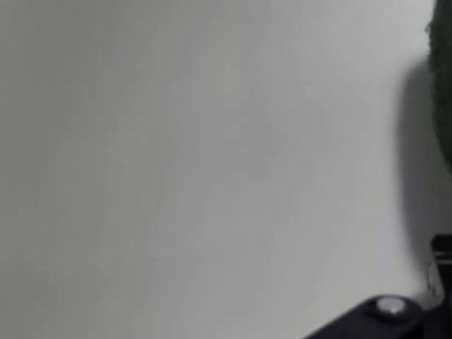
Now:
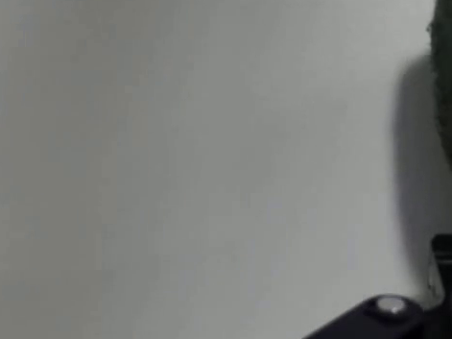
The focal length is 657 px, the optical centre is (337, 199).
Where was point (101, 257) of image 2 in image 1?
[46, 286]
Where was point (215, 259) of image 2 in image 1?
[159, 290]
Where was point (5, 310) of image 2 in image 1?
out of view
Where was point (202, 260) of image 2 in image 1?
[145, 291]
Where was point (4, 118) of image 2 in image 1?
out of view
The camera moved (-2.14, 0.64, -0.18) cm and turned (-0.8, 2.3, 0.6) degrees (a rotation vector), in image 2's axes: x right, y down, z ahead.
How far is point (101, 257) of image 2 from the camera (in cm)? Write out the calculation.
Match in image 1: (46, 286)
Lens distortion: small
Without the rotation = (46, 286) rotated by (0.8, -2.3, -0.6) degrees = (15, 281)
Shift in x = 15 - 101 = -86 px
Pixels from centre = 15 - 337 = -322 px
Depth = (focal length * move right - pixels from centre * move ahead) / shift = (657 * (-2.14) - (-322) * (-0.18)) / (-86) = (-1405.98 - 57.96) / (-86) = -1463.94 / (-86) = 17.0 cm
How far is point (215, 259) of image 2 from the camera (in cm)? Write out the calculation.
Match in image 1: (159, 290)
Lens distortion: small
Without the rotation = (159, 290) rotated by (0.8, -2.3, -0.6) degrees = (132, 284)
Shift in x = 132 - 215 = -83 px
Pixels from centre = 132 - 337 = -205 px
Depth = (focal length * move right - pixels from centre * move ahead) / shift = (657 * (-2.14) - (-205) * (-0.18)) / (-83) = (-1405.98 - 36.9) / (-83) = -1442.88 / (-83) = 17.4 cm
